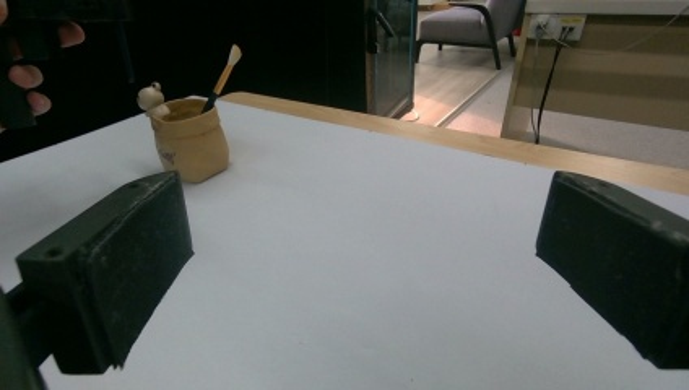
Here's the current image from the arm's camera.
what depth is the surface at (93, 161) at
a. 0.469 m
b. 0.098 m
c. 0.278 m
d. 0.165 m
a
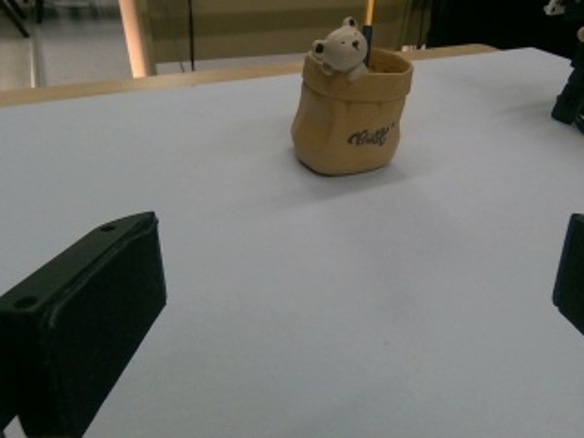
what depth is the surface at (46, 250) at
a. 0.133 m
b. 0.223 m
b
